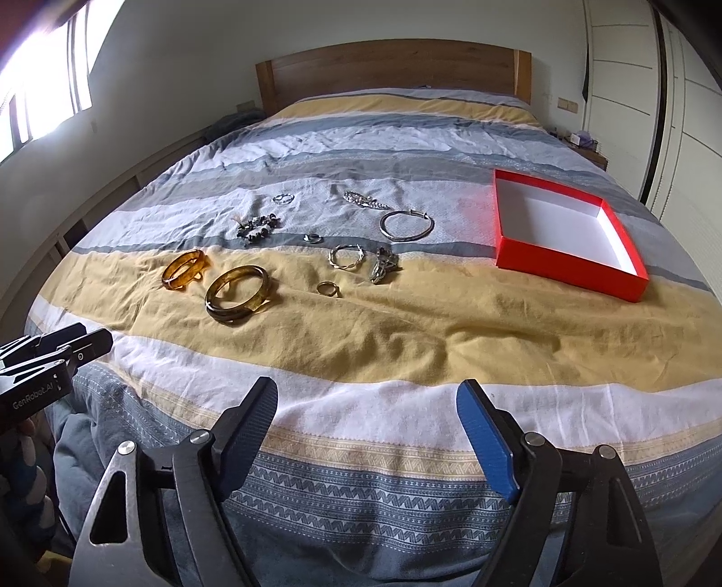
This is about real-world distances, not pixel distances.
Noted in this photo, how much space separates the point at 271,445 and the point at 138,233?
60.2 cm

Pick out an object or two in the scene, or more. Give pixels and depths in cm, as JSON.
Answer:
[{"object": "red box", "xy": [564, 266], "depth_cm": 23.5}]

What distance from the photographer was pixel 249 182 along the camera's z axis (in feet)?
1.75

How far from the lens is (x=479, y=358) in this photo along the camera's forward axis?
0.21 m

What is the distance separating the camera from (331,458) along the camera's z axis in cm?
15.7

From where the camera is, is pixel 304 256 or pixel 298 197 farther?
pixel 298 197

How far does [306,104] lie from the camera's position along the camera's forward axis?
4.106 feet

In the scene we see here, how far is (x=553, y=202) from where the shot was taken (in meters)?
0.36

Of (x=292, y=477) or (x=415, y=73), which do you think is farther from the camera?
(x=415, y=73)

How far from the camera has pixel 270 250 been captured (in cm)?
32.5

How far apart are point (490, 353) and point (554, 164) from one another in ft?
2.29

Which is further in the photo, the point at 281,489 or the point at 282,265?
the point at 282,265

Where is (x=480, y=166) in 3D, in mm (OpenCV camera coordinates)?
(233, -291, 489)

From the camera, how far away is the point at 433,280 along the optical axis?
26.7 centimetres

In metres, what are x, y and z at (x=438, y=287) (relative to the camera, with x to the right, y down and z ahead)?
(0.067, -0.019, 0.259)

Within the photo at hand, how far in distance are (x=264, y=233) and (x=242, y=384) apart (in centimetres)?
22.3

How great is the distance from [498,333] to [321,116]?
4.653 ft

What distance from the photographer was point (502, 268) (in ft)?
0.89
